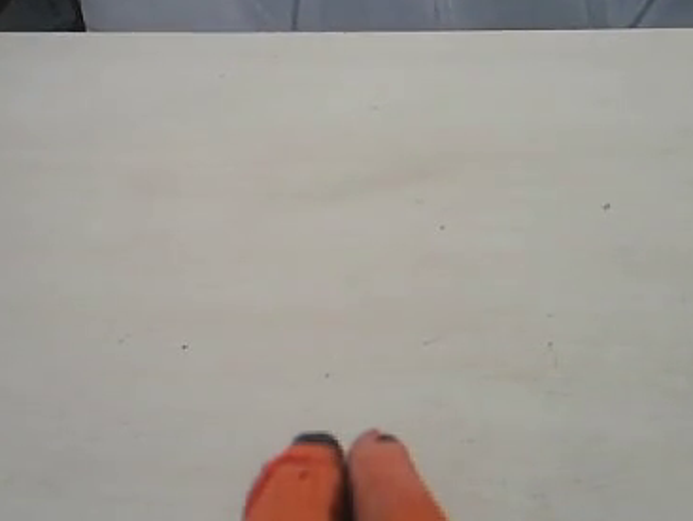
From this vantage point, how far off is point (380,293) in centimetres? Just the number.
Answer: 41.9
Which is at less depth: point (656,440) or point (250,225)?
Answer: point (656,440)
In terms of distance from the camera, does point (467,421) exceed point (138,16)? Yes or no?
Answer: No
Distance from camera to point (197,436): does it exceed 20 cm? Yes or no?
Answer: Yes
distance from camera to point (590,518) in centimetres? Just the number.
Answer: 31.5
